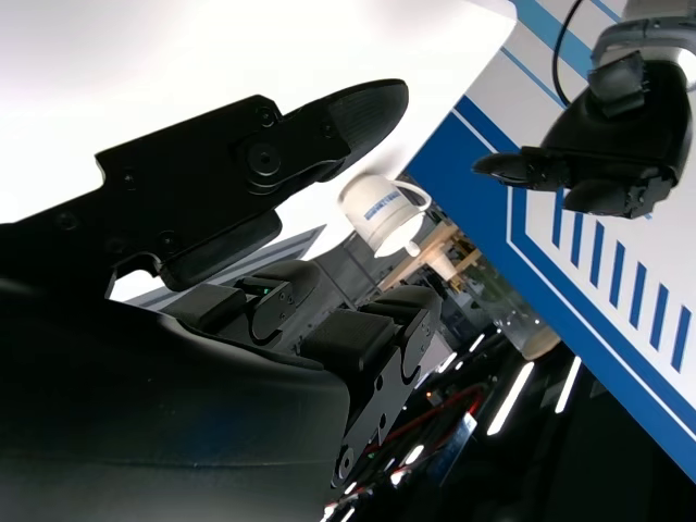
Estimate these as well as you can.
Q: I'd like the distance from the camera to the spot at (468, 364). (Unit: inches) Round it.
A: 197 in
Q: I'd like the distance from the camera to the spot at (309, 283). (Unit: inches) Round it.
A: 6 in
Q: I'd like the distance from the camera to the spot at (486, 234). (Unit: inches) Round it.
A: 47 in
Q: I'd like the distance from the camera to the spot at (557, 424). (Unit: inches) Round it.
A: 133 in
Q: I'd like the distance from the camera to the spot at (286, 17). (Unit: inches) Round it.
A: 11 in
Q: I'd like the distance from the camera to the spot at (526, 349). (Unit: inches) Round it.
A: 55 in
